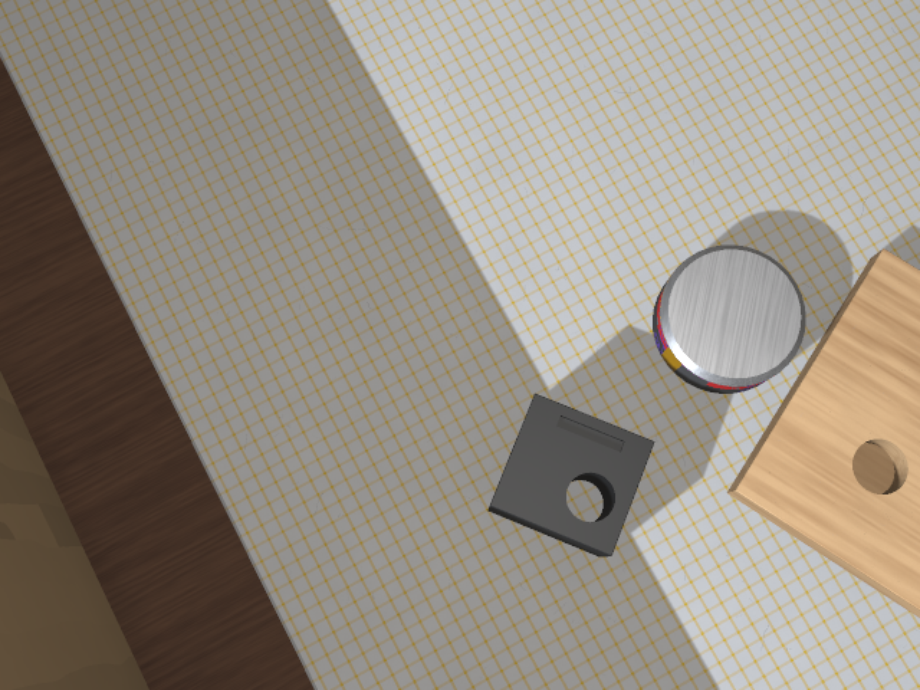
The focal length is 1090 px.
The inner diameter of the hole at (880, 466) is 3.2 cm.
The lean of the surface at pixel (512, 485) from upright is 90°.
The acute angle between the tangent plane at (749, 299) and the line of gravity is 90°.
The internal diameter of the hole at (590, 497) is 2.7 cm.
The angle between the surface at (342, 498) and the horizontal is 0°.
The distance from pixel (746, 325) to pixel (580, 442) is 12.3 cm.
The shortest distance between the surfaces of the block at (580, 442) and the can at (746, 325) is 5.0 cm.
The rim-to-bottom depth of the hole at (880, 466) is 2.0 cm.
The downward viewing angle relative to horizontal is 78°.
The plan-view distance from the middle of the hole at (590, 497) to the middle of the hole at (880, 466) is 17.2 cm.
